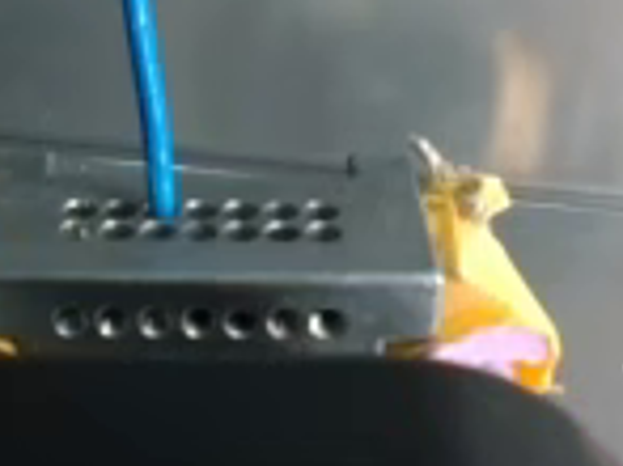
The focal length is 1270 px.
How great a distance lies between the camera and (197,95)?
0.726 feet

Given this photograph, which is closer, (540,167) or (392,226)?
(392,226)

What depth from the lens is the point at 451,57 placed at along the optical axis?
21.3cm

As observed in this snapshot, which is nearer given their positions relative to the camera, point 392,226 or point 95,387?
point 95,387

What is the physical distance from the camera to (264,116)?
0.22 m

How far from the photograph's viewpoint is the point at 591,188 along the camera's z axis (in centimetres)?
21.4

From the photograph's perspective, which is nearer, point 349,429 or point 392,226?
point 349,429

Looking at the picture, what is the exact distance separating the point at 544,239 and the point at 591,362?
0.073 ft

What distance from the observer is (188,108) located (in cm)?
22.2

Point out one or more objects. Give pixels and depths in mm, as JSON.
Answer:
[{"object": "connector", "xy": [192, 294], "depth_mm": 112}]

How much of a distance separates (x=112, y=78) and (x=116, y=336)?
0.12 m

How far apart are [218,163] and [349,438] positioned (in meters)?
0.14

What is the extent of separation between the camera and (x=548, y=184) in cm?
21.5

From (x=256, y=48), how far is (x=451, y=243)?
10.2cm

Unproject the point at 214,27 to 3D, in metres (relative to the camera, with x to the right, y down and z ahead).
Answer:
(-0.017, -0.036, 0.218)

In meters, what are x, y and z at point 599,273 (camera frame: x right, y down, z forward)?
(0.047, 0.007, 0.217)

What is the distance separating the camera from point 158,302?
112mm

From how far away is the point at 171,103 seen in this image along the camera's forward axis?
0.730 feet
